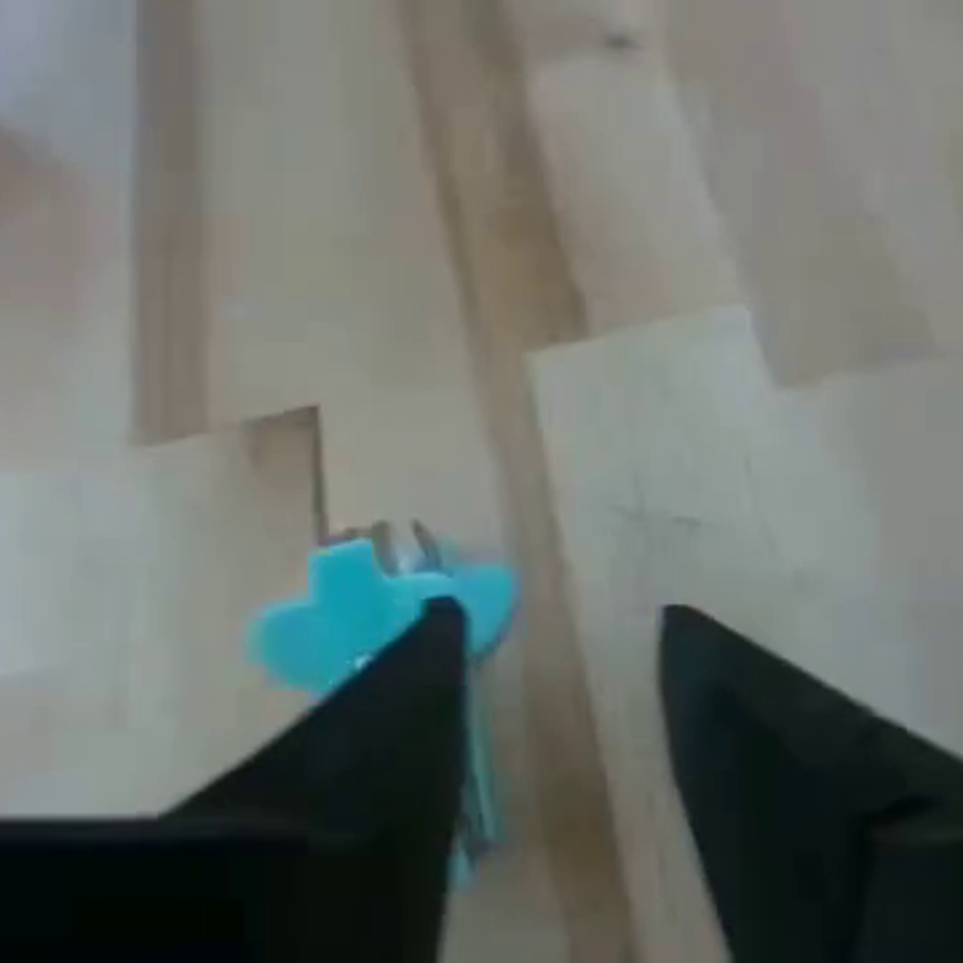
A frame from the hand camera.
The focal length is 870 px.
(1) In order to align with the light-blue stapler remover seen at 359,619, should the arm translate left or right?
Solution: left
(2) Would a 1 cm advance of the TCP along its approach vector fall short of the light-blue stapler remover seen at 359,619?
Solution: yes
